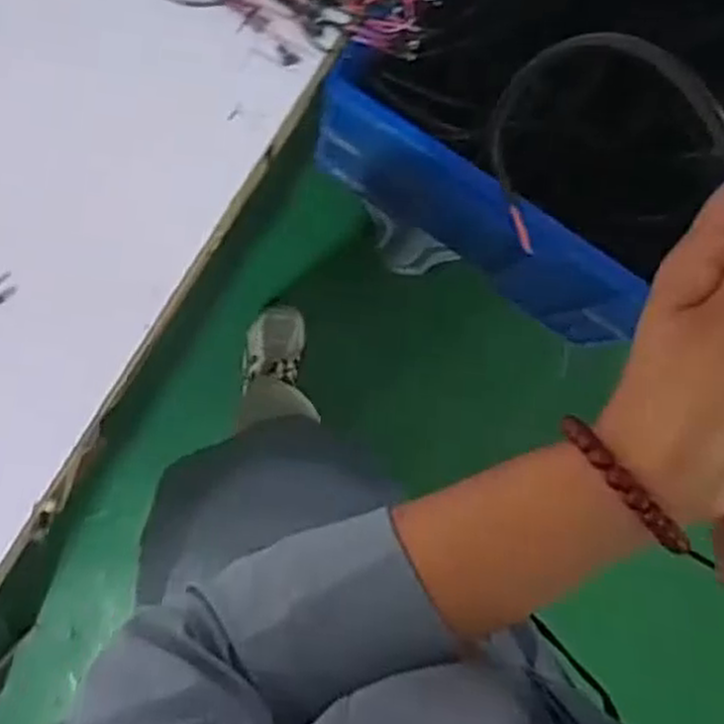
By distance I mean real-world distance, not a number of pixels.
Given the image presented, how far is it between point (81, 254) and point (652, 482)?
559 millimetres

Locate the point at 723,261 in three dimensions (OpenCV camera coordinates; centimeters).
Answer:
(12.8, -3.8, 29.8)

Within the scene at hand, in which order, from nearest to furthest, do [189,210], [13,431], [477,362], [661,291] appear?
[661,291] → [13,431] → [189,210] → [477,362]

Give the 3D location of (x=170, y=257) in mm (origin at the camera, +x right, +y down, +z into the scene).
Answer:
(-191, -104, 752)

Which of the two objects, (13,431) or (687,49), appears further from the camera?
(687,49)

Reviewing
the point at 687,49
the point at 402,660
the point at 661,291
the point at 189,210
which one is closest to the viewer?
the point at 661,291

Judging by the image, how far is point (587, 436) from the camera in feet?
0.992

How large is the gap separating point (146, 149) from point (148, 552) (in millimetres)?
363

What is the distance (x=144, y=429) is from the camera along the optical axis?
1204 mm

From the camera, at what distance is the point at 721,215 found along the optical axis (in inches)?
11.98

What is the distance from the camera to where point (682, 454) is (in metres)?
0.288

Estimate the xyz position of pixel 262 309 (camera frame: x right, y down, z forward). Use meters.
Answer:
(-0.171, -0.092, 1.324)

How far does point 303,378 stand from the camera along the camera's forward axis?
1.308 m

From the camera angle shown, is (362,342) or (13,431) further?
(362,342)

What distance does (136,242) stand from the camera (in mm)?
729

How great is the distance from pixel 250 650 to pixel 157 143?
0.523 metres

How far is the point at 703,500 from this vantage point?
29.9 centimetres

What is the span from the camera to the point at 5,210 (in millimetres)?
640

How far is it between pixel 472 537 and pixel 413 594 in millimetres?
32

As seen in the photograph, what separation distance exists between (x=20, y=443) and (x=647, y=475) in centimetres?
56.3

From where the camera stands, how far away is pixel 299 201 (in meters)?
1.273

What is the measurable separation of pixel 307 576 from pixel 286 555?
2.2 centimetres

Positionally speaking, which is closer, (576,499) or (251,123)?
(576,499)
